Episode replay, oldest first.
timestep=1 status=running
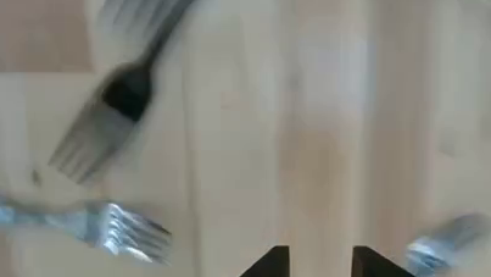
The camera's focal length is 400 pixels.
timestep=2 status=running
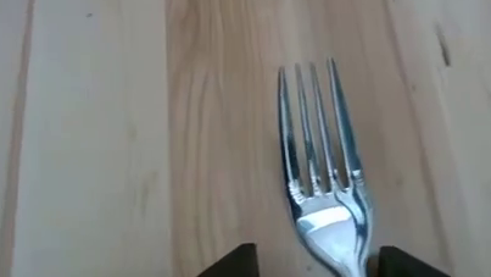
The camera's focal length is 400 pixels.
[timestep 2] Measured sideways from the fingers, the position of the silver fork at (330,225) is 3 mm right.
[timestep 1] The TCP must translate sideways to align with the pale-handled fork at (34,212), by 136 mm left.
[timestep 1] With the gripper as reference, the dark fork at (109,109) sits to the left.
